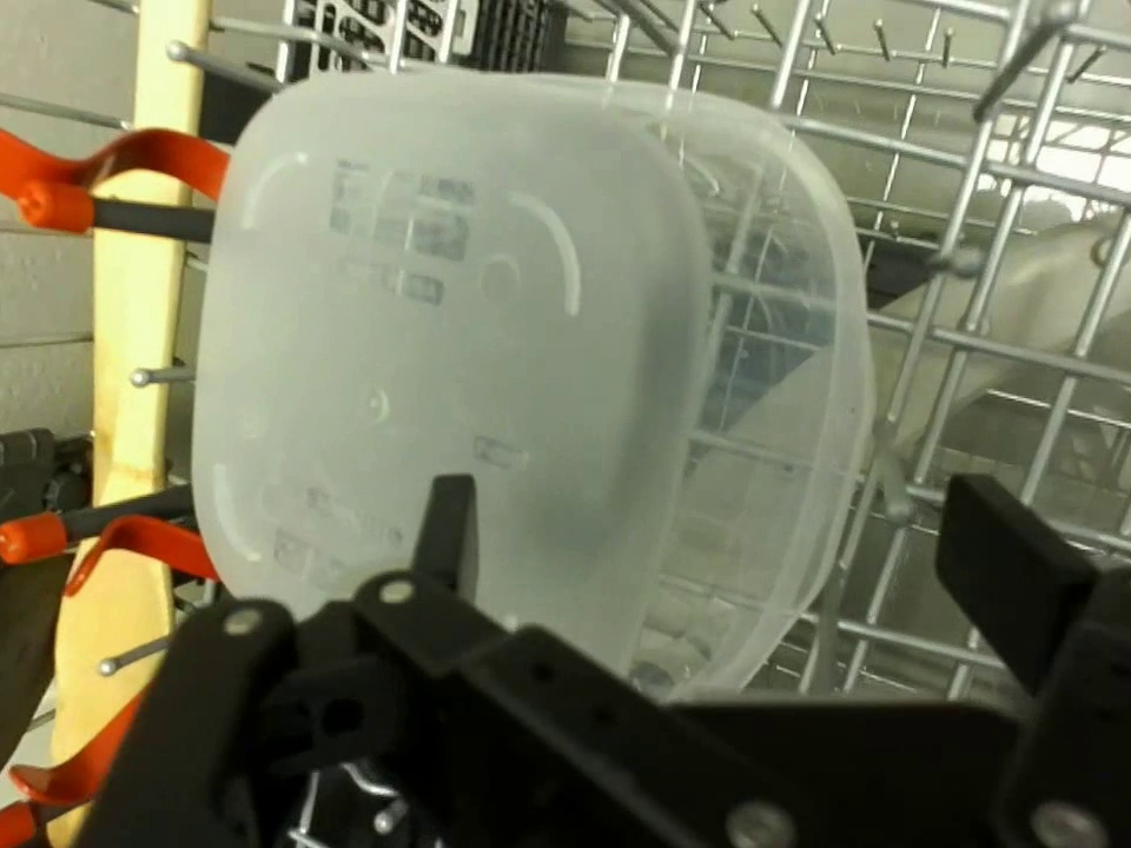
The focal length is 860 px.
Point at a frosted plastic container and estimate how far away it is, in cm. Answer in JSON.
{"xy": [480, 231], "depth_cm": 17.2}
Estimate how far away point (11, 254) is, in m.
0.44
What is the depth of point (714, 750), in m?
0.08
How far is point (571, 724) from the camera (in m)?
0.09
